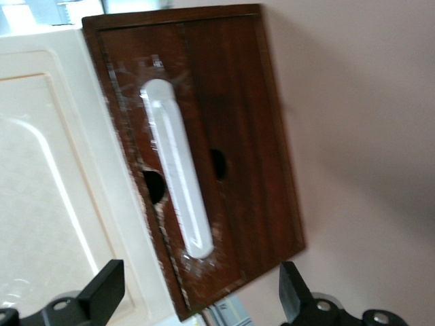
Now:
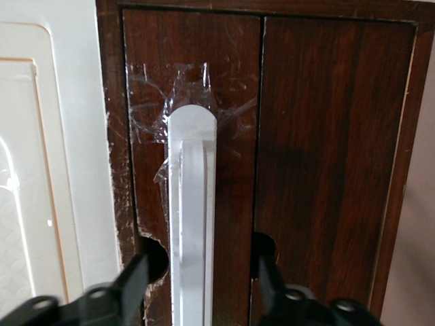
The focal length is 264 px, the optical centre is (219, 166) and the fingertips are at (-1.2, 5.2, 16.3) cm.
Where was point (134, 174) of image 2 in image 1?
[132, 130]
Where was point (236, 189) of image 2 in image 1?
[193, 125]
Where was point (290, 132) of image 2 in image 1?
[213, 85]
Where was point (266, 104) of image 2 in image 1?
[195, 72]
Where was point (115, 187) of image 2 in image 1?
[122, 141]
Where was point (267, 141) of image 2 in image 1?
[202, 93]
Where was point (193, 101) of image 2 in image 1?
[153, 77]
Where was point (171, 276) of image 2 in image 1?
[171, 190]
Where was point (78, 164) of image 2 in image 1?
[92, 134]
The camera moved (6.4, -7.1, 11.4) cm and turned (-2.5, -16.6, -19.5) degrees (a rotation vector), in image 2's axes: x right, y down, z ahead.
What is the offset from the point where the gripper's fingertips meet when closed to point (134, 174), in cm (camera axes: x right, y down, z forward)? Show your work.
Same point in image 1: (132, 130)
Lens distortion: small
With the camera's turn undone = (132, 130) rotated by (2.5, 16.6, 19.5) degrees = (228, 107)
Shift in x = 228 - 134 = 94 px
Pixels from centre = 228 - 219 = 9 px
Depth = (focal length * move right - pixels from centre * move ahead) / shift = (264 * 6.4 - 9 * 11.4) / 94 = (1689.6 - 102.6) / 94 = 1587 / 94 = 16.9 cm
Right of the camera = (x - centre x) * depth / focal length = (134 - 219) * 16.9 / 264 = -5.4 cm
Down from the camera = (y - centre y) * depth / focal length = (174 - 166) * 16.9 / 264 = 0.5 cm
From the fingertips = (right, down, depth) - fingertips = (-5.4, 0.5, 16.9) - (-1.2, 5.2, 16.3) = (-4.2, -4.7, 0.6) cm
Would closing now pinch that exact spot? no
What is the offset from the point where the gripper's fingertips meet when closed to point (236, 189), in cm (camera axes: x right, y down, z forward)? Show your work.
Same point in image 1: (193, 125)
Lens distortion: small
With the camera's turn undone = (193, 125) rotated by (2.5, 16.6, 19.5) degrees = (287, 119)
Shift in y = 119 - 189 = -70 px
Pixels from centre = 119 - 166 = -47 px
Depth = (focal length * move down - pixels from centre * move ahead) / shift = (264 * (-7.1) - (-47) * 11.4) / (-70) = (-1874.4 - (-535.8)) / (-70) = -1338.6 / (-70) = 19.1 cm
Right of the camera = (x - centre x) * depth / focal length = (236 - 219) * 19.1 / 264 = 1.2 cm
Down from the camera = (y - centre y) * depth / focal length = (189 - 166) * 19.1 / 264 = 1.7 cm
From the fingertips = (right, down, depth) - fingertips = (1.2, 1.7, 19.1) - (-1.2, 5.2, 16.3) = (2.4, -3.5, 2.8) cm
Would closing now pinch that exact spot? no
